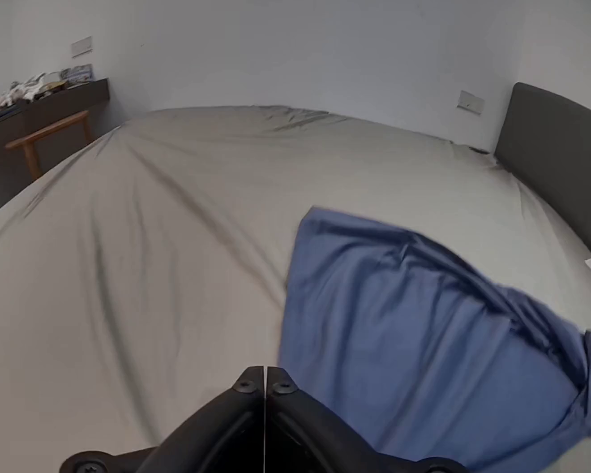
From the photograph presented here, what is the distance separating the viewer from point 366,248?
36.2cm

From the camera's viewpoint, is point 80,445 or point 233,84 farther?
point 233,84

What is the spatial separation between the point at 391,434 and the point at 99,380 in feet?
0.927

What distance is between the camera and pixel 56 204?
1.306 feet

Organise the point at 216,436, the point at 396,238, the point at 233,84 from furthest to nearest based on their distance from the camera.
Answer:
the point at 233,84
the point at 396,238
the point at 216,436

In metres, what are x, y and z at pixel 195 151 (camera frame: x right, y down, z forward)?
(-0.265, -0.237, 0.636)

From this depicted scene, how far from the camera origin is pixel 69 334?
0.648 feet

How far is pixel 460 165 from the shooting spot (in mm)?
862

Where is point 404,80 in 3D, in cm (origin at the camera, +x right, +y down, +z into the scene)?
(56.2, -78.2, 106.6)

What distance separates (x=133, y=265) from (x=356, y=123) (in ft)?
3.623

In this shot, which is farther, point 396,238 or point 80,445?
point 396,238

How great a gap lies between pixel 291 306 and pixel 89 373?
0.767 ft

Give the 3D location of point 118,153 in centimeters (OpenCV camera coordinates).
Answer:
(-52.4, -26.3, 62.3)

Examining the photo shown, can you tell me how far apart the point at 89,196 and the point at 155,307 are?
14.61 inches

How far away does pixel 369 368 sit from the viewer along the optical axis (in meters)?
0.227

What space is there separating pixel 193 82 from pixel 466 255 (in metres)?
1.352

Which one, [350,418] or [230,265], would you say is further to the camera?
[230,265]

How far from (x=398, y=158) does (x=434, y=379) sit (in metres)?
0.699

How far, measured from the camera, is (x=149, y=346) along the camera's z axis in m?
0.214

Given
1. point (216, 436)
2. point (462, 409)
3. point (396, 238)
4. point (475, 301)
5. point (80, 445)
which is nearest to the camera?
point (216, 436)

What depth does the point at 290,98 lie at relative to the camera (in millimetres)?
1157

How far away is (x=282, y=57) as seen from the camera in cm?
103.3

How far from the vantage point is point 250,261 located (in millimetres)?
329
